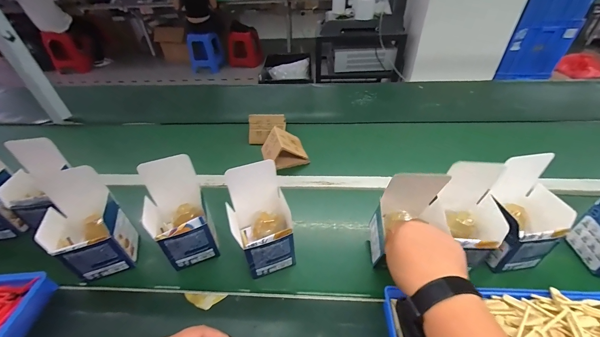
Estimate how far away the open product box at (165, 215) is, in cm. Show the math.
Opposite edges: (155, 159), (193, 265)
Actual span ≈ 19.4 cm
Span in the image = √((193 − 155)² + (265 − 159)²) = 113 px
Focal length ≈ 260 px
Distance = focal length × actual span ÷ span in the image = 260 × 19.4 ÷ 113 = 44.6 cm
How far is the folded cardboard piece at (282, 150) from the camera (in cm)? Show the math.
Opposite edges: (266, 138), (309, 162)
Actual span ≈ 13.3 cm
Span in the image = √((309 − 266)² + (162 − 138)²) = 49 px
Distance = focal length × actual span ÷ span in the image = 260 × 13.3 ÷ 49 = 70.6 cm
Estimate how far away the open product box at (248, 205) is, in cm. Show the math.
Opposite edges: (246, 165), (273, 272)
Actual span ≈ 18.4 cm
Span in the image = √((273 − 246)² + (272 − 165)²) = 110 px
Distance = focal length × actual span ÷ span in the image = 260 × 18.4 ÷ 110 = 43.5 cm
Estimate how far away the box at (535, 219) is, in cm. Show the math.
Opposite edges: (531, 154), (531, 267)
Actual span ≈ 18.1 cm
Span in the image = 267 − 154 = 113 px
Distance = focal length × actual span ÷ span in the image = 260 × 18.1 ÷ 113 = 41.6 cm
